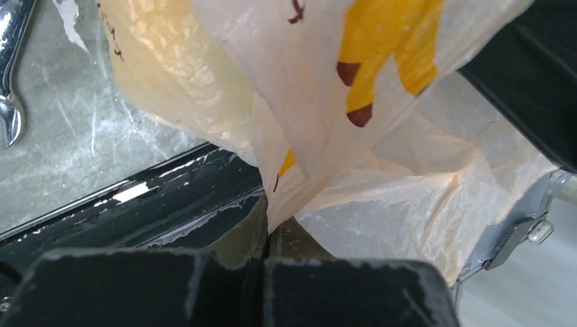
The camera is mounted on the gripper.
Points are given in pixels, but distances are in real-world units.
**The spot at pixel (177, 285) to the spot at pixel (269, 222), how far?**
72 mm

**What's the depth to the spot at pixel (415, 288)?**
32 mm

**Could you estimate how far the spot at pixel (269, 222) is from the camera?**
103 mm

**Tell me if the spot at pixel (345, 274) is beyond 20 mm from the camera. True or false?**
True

